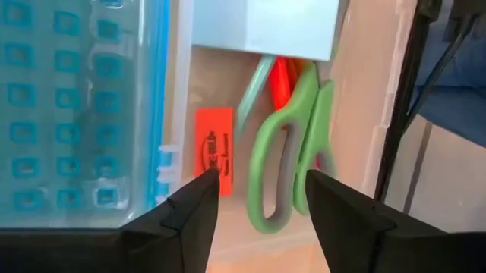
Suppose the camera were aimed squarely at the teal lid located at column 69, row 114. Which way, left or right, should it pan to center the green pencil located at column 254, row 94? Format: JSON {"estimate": "right"}
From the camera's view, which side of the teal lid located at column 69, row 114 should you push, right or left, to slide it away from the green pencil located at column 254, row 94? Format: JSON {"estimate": "right"}
